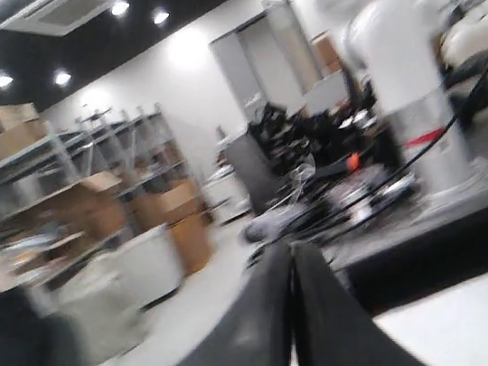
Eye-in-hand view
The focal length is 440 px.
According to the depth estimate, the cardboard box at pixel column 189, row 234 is 3.4 m from the camera.
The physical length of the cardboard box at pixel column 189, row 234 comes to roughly 0.4 m.
